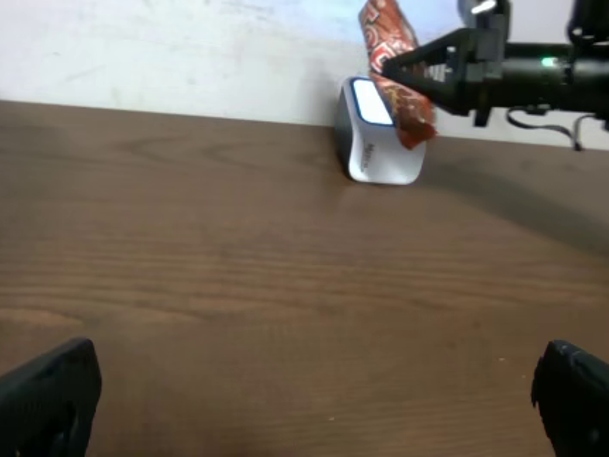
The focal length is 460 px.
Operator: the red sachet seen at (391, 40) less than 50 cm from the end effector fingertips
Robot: Yes.
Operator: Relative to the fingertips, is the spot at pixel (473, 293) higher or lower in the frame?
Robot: Higher.
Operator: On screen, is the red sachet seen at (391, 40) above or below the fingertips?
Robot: Above.
